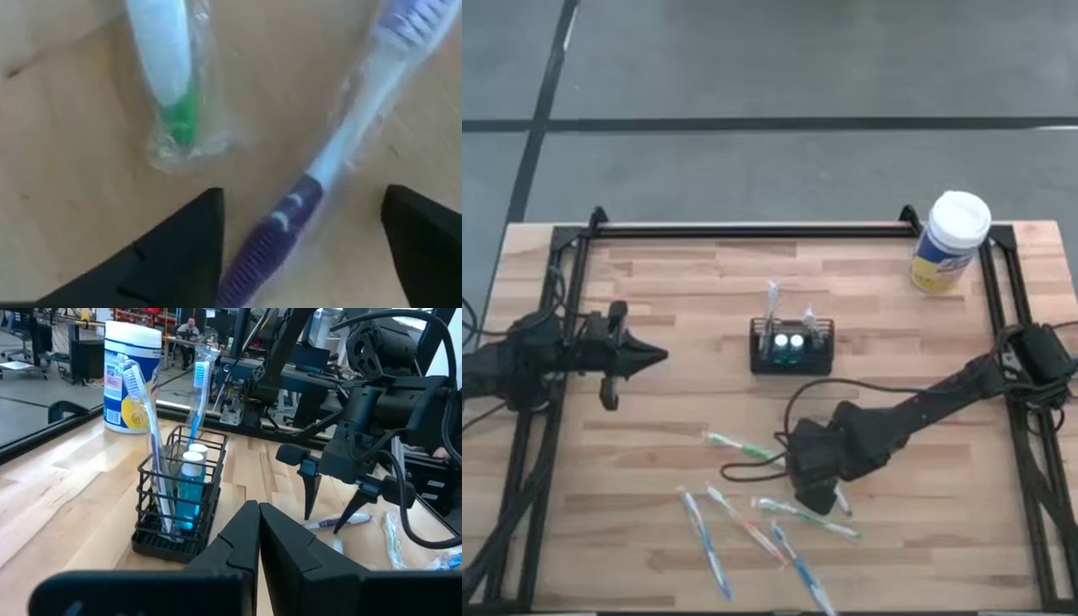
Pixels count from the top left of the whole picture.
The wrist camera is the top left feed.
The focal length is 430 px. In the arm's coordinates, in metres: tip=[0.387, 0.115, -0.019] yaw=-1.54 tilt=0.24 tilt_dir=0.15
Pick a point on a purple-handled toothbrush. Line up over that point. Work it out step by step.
Purple-handled toothbrush: at (356, 141)
Where the gripper would land: (315, 210)
Error right in the picture ≈ 0.008 m
Error up in the picture ≈ 0.020 m
Picture right, in the arm's axes = (cos(yaw), sin(yaw)) = (cos(-1.54), sin(-1.54)) = (0.031, -1.000)
Picture up, in the arm's axes = (-sin(yaw), cos(yaw)) = (1.000, 0.031)
Move = error right · picture right + error up · picture up = 0.008 · (0.031, -1.000) + 0.020 · (1.000, 0.031) = (0.020, -0.007) m
New position = tip + move = (0.387, 0.115) + (0.020, -0.007) = (0.407, 0.108) m
Distance to move = √(0.020² + (-0.007)²) = 0.021 m
Lined up to begin with (within 0.02 m)? 0.021 ≥ 0.02, so no
